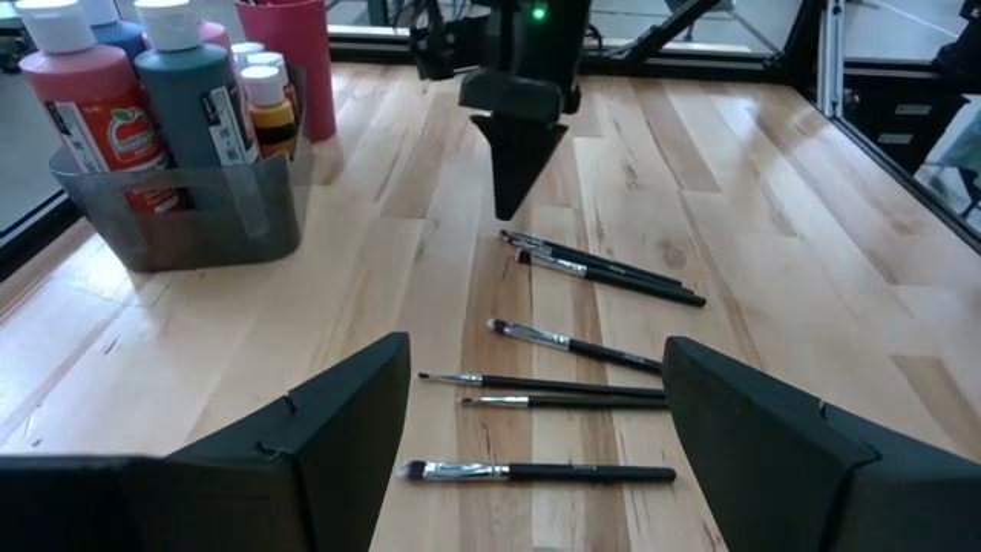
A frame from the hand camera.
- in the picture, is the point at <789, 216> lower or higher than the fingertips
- Higher
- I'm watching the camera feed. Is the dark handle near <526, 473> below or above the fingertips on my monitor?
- Below
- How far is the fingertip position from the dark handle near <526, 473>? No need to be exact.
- Roughly 15 cm
